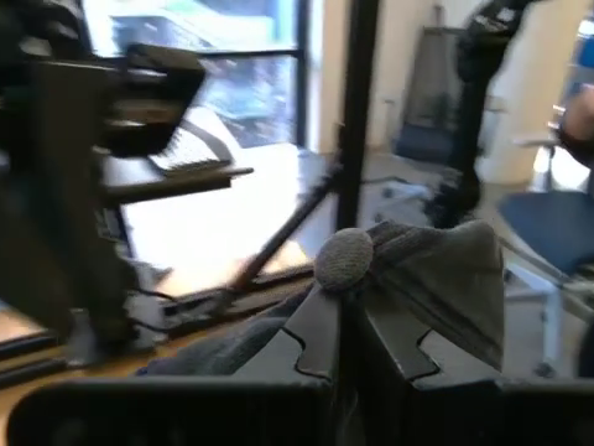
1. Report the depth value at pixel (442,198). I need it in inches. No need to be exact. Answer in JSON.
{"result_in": 28}
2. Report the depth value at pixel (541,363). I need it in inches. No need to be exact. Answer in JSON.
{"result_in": 68}
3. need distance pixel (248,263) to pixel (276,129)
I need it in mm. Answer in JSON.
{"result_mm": 2856}
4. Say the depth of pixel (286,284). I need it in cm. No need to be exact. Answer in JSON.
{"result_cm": 71}
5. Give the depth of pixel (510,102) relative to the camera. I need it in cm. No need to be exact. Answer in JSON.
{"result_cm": 282}
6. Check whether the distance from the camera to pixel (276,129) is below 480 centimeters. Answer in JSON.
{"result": true}
